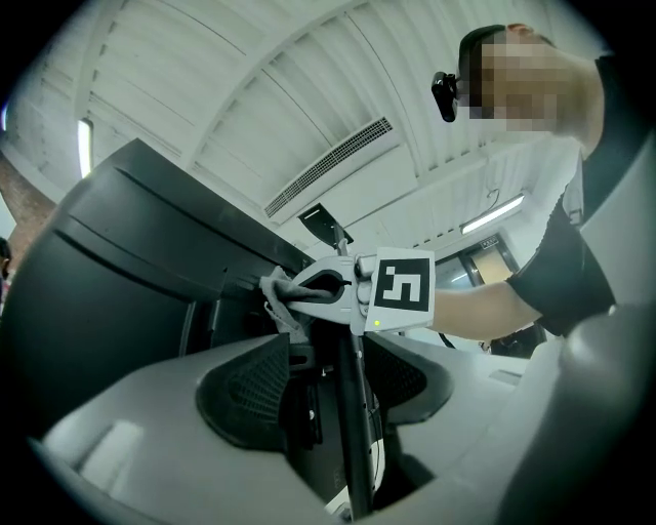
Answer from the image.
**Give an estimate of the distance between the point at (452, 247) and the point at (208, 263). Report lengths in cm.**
356.6 cm or so.

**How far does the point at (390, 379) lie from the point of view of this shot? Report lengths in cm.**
Approximately 6.5 cm.

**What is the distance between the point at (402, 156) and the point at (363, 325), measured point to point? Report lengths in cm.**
Looks like 143.1 cm.

